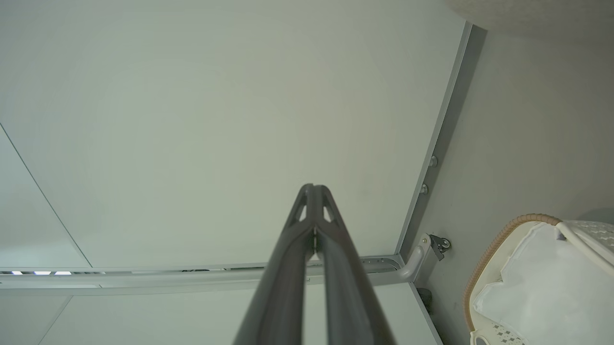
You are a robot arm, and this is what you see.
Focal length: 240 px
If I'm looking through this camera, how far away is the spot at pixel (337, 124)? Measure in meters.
Looks like 0.644 meters.

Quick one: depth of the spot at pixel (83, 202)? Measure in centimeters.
Somewhere near 66.9 centimeters.

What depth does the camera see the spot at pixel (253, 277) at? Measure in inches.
The depth is 32.4 inches.

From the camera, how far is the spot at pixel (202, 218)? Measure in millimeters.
751 millimeters.

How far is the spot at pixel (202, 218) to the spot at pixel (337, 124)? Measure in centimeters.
My estimate is 51.6 centimeters.

